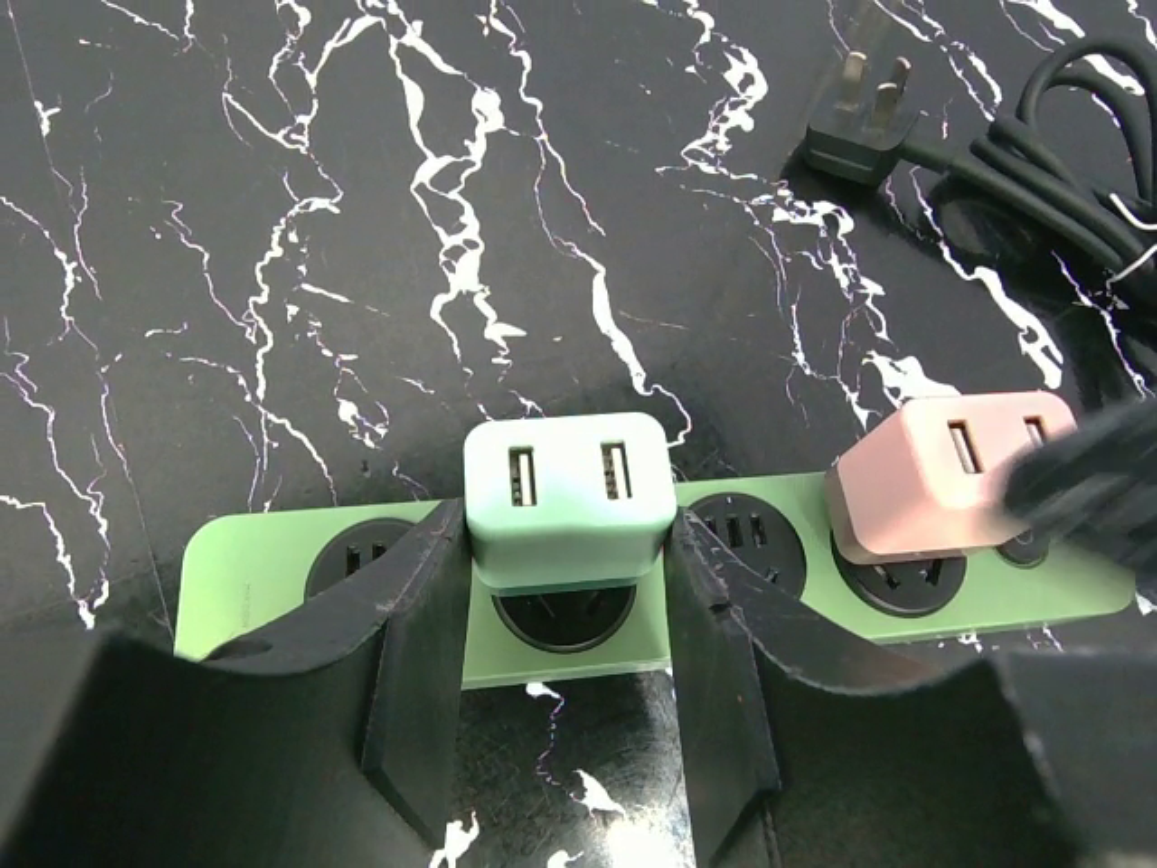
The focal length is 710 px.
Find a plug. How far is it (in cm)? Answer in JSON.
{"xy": [913, 492], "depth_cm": 14.6}
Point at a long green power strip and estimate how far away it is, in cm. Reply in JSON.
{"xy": [246, 561], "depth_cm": 17.1}
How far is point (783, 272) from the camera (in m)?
0.257
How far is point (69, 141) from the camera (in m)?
0.252
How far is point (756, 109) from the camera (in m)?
0.280
